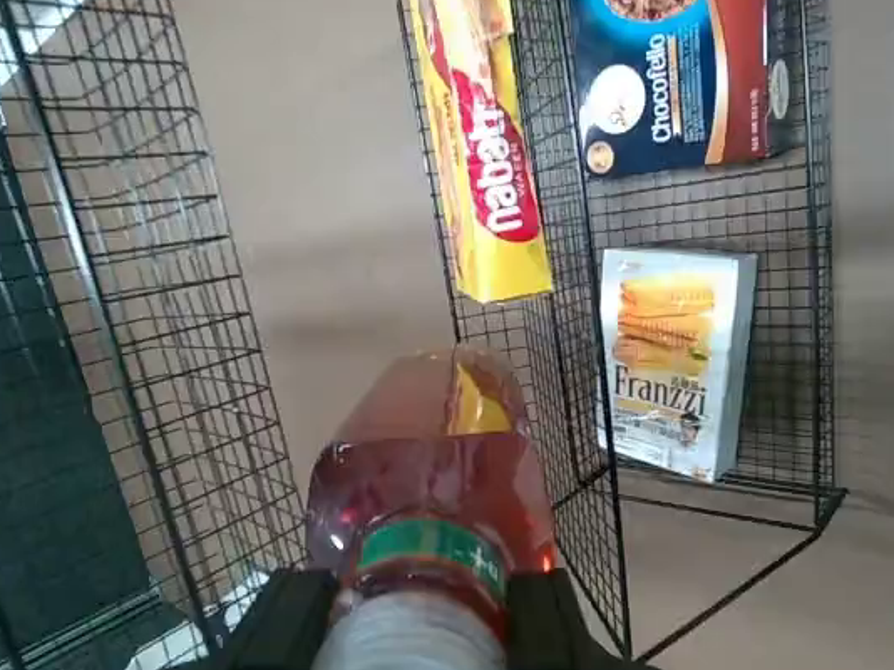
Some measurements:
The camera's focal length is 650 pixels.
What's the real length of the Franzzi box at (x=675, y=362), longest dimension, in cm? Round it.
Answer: Around 16 centimetres, longest side.
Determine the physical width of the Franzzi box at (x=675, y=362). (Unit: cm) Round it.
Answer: My estimate is 10 centimetres.
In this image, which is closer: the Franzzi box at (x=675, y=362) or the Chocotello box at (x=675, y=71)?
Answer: The Chocotello box is closer to the camera.
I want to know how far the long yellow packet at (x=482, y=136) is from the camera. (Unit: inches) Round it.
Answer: Around 12 inches.
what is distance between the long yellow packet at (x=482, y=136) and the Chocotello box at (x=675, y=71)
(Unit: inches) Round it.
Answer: Roughly 6 inches.
